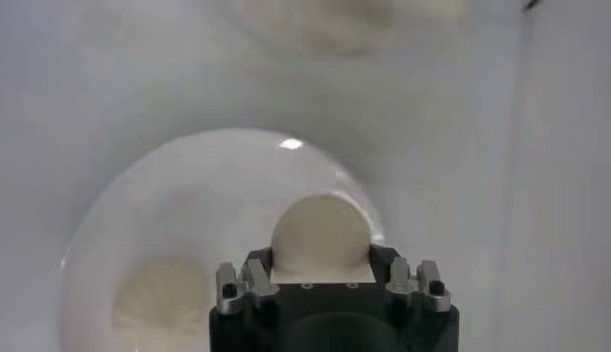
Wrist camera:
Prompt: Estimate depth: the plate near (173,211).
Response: Roughly 29.5 cm from the viewpoint.

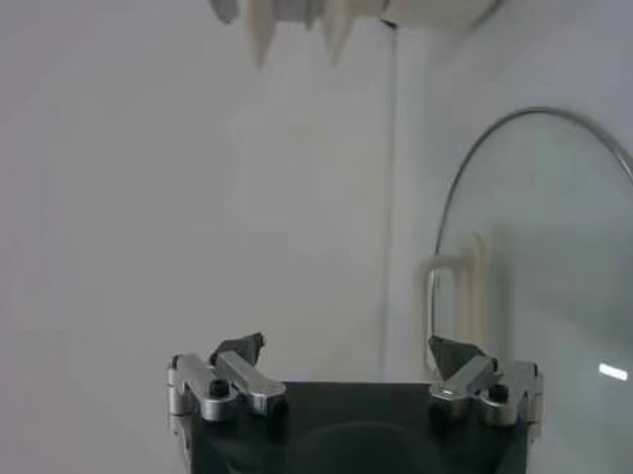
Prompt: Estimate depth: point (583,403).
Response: Roughly 23.7 cm from the viewpoint.

